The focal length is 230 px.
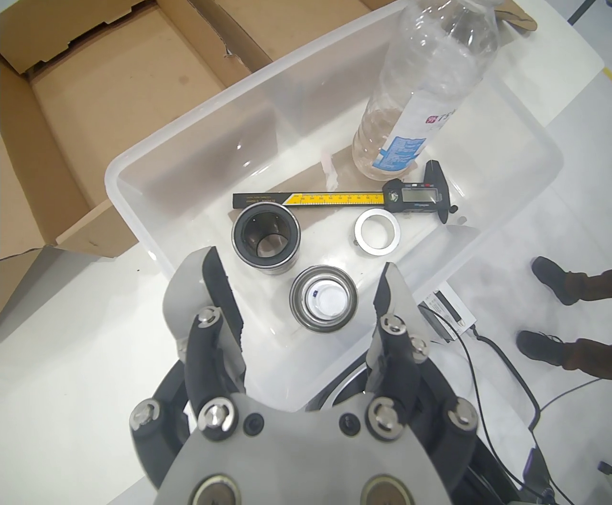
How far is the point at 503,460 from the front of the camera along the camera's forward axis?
0.541 m

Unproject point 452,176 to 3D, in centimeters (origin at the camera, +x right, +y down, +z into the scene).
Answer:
(17.9, -10.0, 26.2)

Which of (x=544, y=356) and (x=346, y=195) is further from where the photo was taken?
(x=544, y=356)

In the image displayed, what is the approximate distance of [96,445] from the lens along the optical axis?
0.677 feet

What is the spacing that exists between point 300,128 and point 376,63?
97 millimetres

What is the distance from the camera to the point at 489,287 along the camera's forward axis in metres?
0.962

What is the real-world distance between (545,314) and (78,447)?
1529 mm

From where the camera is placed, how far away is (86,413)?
0.689ft

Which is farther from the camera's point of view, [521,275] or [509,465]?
[521,275]

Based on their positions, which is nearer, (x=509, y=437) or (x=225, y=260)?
(x=225, y=260)

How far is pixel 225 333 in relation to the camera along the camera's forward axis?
8.9cm

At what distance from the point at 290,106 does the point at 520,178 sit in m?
0.214

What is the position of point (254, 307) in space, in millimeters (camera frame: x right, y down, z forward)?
(-46, 46, 232)

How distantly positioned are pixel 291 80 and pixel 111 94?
0.244 meters

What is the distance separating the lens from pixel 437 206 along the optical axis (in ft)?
0.782

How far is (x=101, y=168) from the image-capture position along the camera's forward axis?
9.54 inches

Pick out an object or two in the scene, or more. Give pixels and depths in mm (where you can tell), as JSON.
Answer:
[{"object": "clear bottle", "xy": [420, 94]}, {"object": "tabletop", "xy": [71, 334], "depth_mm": 219}, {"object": "clear tub", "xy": [201, 112]}, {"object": "flat silver ring", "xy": [377, 231]}]

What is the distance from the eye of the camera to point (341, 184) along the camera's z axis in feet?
0.825
